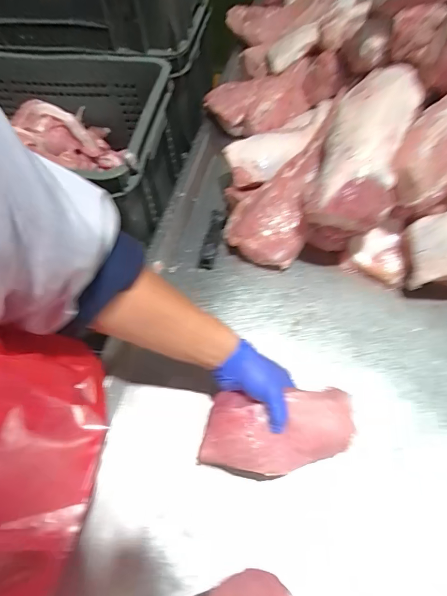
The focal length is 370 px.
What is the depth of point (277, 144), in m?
0.732
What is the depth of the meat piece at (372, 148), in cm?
62.1
